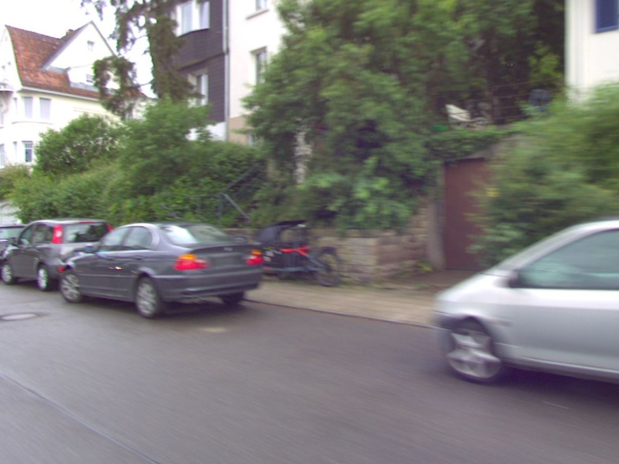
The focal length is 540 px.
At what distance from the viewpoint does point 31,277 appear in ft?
41.1

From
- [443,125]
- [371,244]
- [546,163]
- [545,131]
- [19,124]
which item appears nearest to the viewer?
[546,163]

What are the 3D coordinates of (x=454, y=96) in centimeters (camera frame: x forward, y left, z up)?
(1466, -406, 369)

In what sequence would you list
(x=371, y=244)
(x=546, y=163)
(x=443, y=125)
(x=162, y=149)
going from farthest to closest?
1. (x=162, y=149)
2. (x=443, y=125)
3. (x=371, y=244)
4. (x=546, y=163)

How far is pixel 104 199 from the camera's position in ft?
59.7

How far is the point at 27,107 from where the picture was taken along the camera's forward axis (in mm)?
41068

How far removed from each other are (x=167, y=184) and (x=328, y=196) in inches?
263

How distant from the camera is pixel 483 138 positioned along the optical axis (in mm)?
11404

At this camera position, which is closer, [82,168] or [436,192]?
[436,192]

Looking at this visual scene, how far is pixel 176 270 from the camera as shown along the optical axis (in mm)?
7894

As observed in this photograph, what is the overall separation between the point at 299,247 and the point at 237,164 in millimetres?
6966

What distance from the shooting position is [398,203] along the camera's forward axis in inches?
413

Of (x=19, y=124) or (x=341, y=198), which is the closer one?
(x=341, y=198)

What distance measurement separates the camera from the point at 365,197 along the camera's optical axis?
10.8m

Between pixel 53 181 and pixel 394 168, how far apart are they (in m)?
18.2

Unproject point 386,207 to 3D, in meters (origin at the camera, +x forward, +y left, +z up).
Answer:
(10.90, -1.58, 0.49)

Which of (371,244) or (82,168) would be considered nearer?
(371,244)

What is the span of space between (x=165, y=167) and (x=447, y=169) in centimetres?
895

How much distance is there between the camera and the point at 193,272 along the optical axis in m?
7.98

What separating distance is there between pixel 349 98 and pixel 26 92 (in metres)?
36.8

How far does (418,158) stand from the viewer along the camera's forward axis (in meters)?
11.4

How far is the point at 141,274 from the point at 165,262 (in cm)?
92

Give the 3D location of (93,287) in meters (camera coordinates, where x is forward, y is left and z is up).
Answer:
(9.61, 3.61, -0.91)
